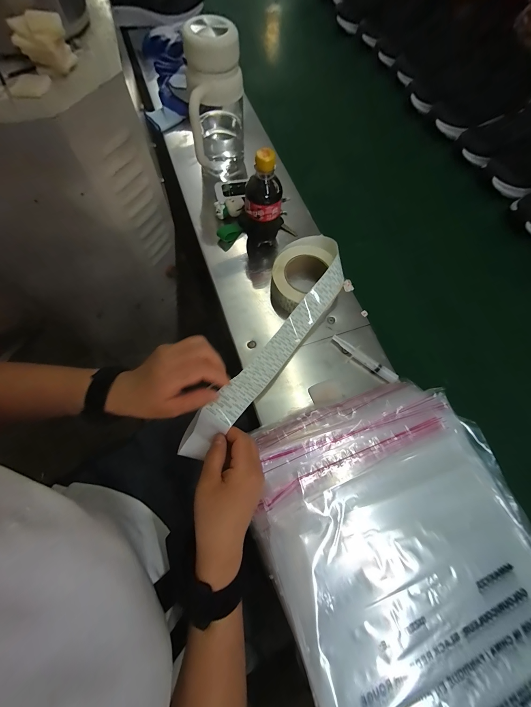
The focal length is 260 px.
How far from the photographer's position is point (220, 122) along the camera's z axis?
543 mm

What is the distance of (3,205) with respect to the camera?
44.4cm

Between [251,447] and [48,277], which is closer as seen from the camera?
[251,447]

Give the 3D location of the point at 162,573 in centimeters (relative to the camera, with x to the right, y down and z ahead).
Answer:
(-12.6, 27.1, 32.8)

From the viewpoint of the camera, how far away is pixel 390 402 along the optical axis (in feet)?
1.230

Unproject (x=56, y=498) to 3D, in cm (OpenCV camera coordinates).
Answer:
(-17.6, 12.3, 22.5)

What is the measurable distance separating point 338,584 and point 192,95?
71.9 cm

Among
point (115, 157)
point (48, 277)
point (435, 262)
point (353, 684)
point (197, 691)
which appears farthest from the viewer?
point (48, 277)

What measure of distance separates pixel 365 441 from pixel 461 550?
15.1cm

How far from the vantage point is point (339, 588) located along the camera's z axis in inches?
11.21

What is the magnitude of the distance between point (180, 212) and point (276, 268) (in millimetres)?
442

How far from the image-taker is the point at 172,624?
0.314m

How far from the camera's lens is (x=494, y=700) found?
0.266 metres

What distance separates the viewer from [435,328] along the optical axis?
0.547m

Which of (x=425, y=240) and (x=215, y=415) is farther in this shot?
(x=425, y=240)

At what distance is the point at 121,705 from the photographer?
169 mm

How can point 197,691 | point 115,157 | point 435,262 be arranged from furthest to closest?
point 435,262, point 115,157, point 197,691

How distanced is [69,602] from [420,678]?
333 mm

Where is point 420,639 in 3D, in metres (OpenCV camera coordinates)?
(0.159, 0.294, 0.274)

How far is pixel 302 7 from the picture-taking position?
98.6cm

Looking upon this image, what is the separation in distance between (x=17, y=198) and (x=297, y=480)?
0.621 meters

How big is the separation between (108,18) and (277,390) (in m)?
0.705

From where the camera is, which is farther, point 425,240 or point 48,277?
point 48,277
